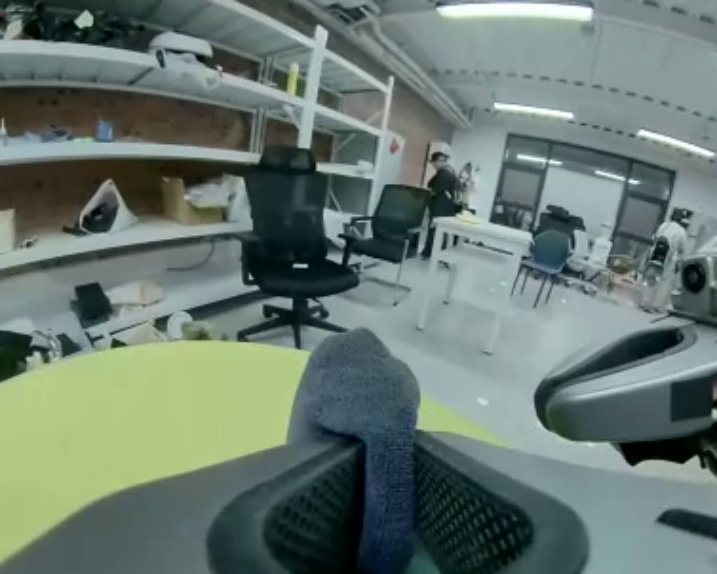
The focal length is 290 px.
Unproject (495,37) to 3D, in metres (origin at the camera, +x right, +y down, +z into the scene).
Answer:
(1.545, -2.989, 2.562)

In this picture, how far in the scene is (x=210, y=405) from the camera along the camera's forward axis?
260mm

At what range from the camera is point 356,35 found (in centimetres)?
256.8

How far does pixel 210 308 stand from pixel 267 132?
5.188 ft

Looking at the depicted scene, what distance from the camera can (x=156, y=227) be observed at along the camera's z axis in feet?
4.75

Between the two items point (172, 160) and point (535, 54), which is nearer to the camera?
point (172, 160)

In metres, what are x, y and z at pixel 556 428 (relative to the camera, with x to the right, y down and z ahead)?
(0.092, 0.068, 0.110)

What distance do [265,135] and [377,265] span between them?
1.86 m

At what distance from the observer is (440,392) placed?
1449mm

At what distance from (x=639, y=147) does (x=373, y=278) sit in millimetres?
5842

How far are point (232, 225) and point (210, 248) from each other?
0.73m

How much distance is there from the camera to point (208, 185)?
5.193 feet

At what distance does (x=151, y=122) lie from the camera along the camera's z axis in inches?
63.82

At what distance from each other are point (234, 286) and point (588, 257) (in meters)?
5.23

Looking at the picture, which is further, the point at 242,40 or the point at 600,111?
the point at 600,111

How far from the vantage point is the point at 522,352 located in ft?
6.23

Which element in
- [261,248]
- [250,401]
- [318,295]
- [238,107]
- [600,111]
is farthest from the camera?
[600,111]

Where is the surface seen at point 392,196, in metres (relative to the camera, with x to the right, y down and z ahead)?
(0.315, -0.859, 2.652)

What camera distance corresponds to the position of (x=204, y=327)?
1524mm

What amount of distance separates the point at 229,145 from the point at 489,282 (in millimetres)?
3103

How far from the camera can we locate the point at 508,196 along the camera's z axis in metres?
5.39

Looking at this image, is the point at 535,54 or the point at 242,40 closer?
the point at 242,40

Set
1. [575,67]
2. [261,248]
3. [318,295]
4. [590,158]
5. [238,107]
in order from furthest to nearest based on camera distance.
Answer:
[590,158] → [575,67] → [238,107] → [261,248] → [318,295]
